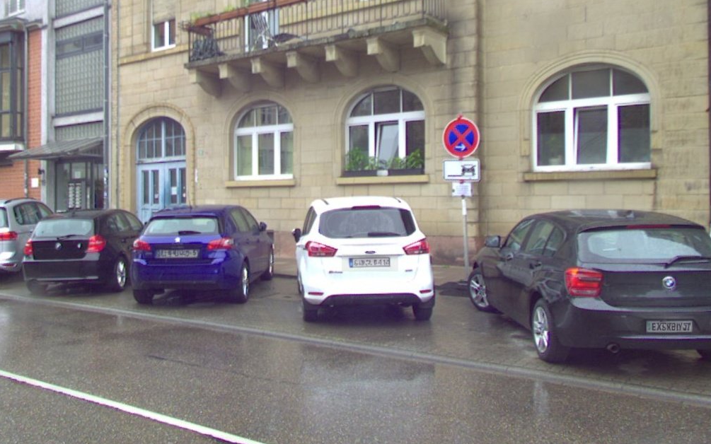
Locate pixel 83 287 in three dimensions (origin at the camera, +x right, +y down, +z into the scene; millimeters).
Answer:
(-5113, 1221, 12737)

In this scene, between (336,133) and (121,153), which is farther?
(121,153)

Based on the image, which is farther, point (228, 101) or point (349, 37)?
point (228, 101)

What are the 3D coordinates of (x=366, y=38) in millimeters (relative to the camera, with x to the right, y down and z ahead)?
(196, -3531, 14070)

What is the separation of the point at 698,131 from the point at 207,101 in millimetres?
10688

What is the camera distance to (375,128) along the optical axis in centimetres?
1548

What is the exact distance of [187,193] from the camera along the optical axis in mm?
18661

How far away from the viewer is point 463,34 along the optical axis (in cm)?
1405

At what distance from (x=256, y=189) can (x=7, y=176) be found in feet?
38.7

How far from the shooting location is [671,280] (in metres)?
6.75

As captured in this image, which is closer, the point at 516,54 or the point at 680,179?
the point at 680,179

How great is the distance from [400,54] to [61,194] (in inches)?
540

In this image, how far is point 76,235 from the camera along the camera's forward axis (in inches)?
451

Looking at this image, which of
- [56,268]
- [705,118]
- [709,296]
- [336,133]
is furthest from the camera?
[336,133]

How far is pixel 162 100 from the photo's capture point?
19.1 m

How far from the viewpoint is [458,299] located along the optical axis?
28.8ft

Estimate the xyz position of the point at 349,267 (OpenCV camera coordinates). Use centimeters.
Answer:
(-11, 54, 874)

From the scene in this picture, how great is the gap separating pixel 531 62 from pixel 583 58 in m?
0.89

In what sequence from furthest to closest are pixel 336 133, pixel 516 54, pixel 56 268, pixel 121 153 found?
pixel 121 153 → pixel 336 133 → pixel 516 54 → pixel 56 268

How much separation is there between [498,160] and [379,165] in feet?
8.01

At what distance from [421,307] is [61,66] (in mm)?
18087

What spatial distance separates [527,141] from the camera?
13.9m

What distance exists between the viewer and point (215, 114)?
17.5 metres
